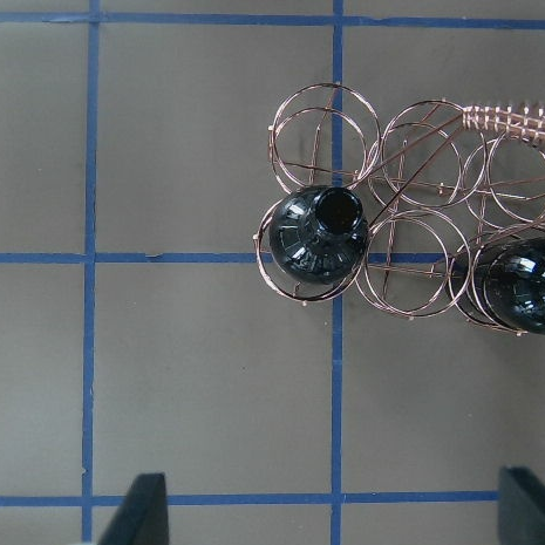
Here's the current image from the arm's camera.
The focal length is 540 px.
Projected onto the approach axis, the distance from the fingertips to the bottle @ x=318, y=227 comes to 135 mm.
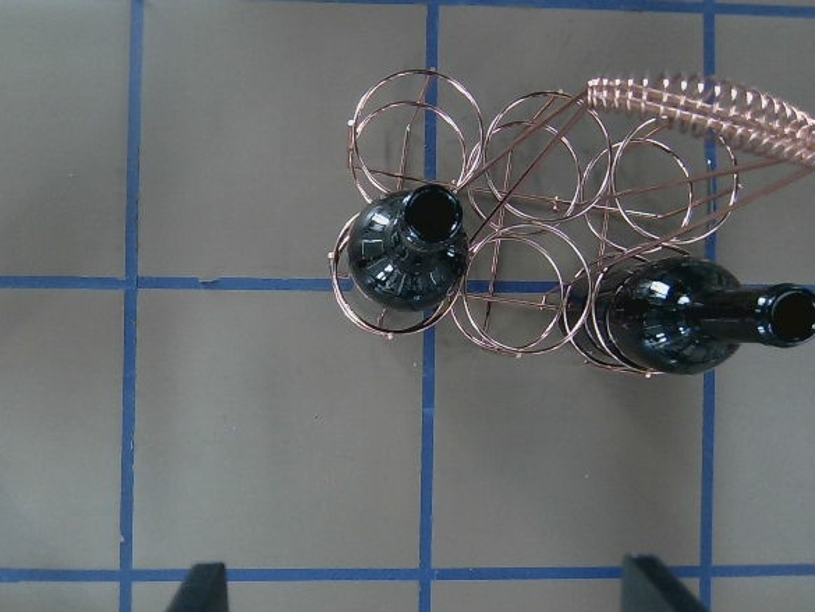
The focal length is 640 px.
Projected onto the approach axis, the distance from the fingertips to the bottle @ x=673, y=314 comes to 209 mm.
